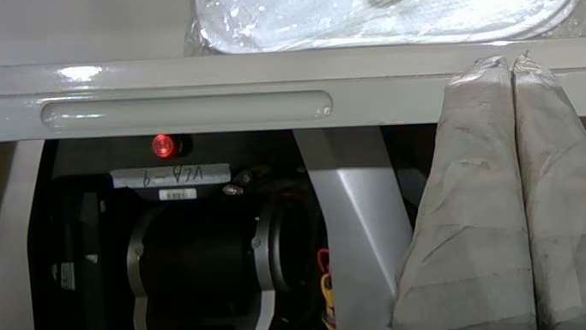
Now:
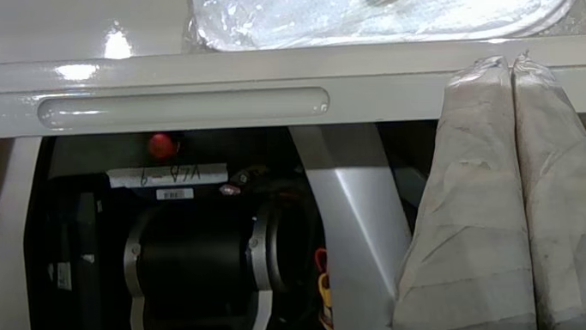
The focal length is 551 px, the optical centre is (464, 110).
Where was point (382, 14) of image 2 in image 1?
[384, 15]
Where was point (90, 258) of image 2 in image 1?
[93, 258]
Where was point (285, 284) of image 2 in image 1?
[287, 284]
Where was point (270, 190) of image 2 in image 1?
[273, 190]
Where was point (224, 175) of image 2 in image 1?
[227, 176]
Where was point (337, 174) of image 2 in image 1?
[340, 174]
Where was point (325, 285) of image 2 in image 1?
[328, 285]
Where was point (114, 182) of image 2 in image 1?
[117, 182]
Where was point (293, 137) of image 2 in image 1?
[296, 138]
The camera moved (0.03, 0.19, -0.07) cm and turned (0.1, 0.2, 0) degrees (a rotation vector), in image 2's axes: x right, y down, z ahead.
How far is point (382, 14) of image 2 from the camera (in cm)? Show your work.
In image 1: (384, 15)
Lens distortion: small
With the camera's turn undone = (384, 15) rotated by (-0.1, -0.2, 0) degrees = (382, 16)
Parallax in y = 16 - 14 = 2 px, too small to triangulate
Depth ~ 37.3 cm
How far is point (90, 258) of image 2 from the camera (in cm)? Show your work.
In image 1: (93, 258)
Lens distortion: too large to triangulate
Depth ~ 61.5 cm
